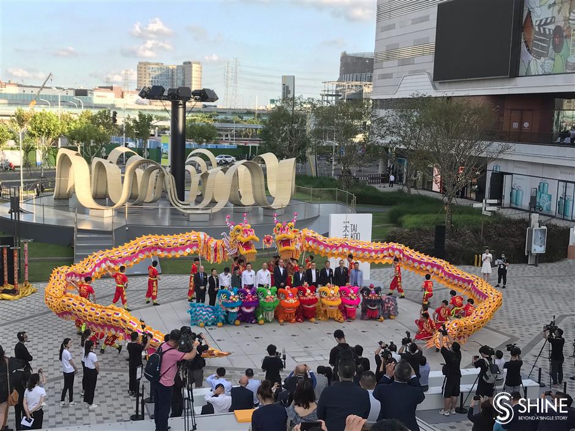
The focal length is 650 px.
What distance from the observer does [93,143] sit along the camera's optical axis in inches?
2404

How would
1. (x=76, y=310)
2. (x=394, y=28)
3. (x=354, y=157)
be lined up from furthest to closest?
(x=394, y=28), (x=354, y=157), (x=76, y=310)

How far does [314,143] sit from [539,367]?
39.2 meters

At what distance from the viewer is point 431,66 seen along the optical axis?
52.7 metres

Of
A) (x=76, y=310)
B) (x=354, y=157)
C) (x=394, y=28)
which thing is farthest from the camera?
(x=394, y=28)

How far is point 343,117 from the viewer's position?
4644 cm

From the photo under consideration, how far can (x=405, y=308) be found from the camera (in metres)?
19.8

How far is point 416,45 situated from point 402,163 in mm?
10152

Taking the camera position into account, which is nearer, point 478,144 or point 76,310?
point 76,310

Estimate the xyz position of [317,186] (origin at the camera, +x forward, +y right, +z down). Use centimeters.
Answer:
(4656, 213, -207)

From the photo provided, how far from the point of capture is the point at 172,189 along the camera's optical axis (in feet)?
95.8

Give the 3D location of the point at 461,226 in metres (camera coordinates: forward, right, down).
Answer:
(29.59, 7.95, 0.50)

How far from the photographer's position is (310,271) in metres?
18.7

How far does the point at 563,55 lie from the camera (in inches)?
1462

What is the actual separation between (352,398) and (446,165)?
27.2 m

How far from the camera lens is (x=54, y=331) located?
54.5 ft

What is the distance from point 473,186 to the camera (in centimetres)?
4731

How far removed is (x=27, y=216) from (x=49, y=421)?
60.0 feet

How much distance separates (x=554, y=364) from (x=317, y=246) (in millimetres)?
8150

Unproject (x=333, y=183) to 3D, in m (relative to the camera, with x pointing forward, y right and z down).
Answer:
(46.94, 3.30, -2.31)

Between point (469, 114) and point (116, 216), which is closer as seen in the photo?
point (116, 216)

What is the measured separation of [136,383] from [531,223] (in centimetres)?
1904

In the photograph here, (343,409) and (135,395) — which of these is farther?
(135,395)
